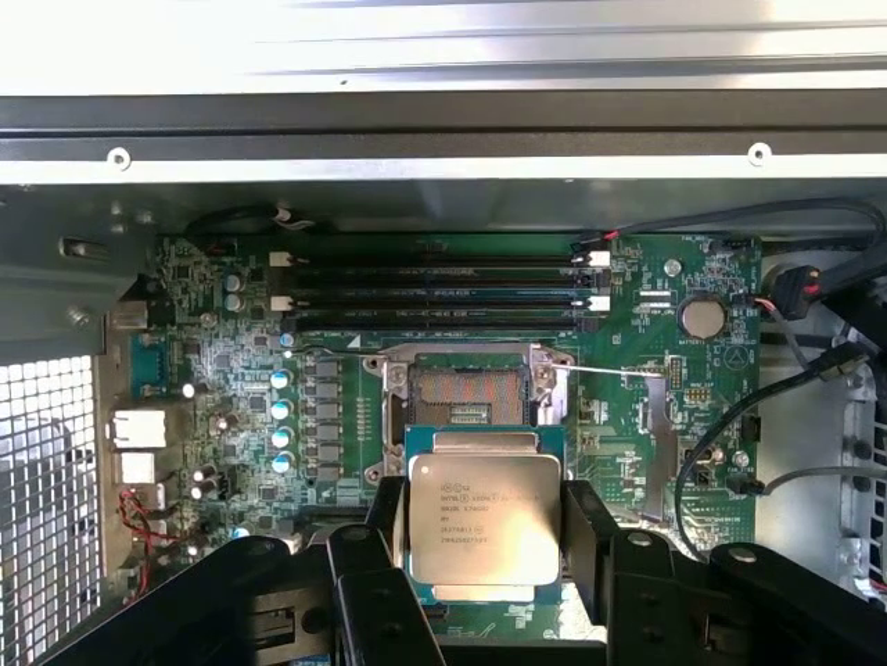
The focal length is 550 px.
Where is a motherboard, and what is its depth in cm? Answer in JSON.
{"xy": [302, 350], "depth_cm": 27.1}
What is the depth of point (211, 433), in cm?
27.1
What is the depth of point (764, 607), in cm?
8.8
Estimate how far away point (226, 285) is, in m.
0.266
